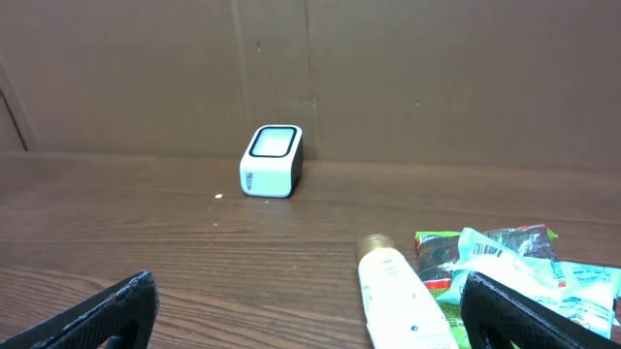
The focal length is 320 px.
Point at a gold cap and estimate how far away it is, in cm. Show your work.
Pixel: (374, 241)
Opposite edges: (356, 251), (389, 238)
Size in the image = √((389 − 356)² + (251 − 238)²) = 35 px
Real size ≈ 3.9 cm
Distance = focal length × real size / size in the image = 320 × 3.9 / 35 = 35.7 cm
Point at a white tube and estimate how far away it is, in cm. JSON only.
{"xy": [406, 321], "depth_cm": 25.4}
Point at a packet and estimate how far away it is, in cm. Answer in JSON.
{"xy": [572, 287], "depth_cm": 22.9}
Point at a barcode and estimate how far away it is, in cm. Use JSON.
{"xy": [483, 248], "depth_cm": 27.9}
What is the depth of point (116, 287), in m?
0.079
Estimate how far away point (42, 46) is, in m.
0.744
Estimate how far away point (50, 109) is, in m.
0.823
